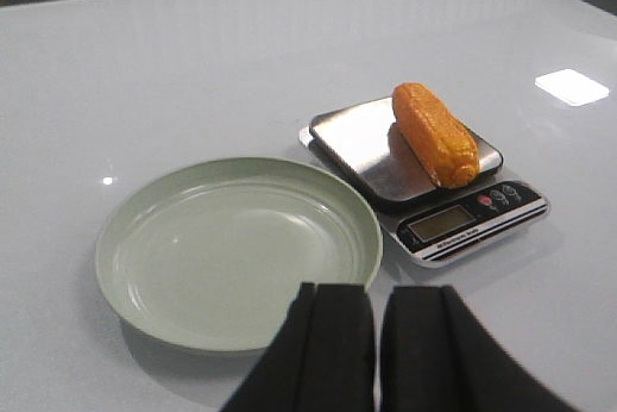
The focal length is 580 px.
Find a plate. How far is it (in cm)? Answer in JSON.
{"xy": [205, 256], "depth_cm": 43.0}
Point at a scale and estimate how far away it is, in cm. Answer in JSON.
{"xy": [440, 225], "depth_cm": 45.8}
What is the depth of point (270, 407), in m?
0.076
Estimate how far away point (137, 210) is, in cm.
44.0
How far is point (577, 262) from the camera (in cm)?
47.7
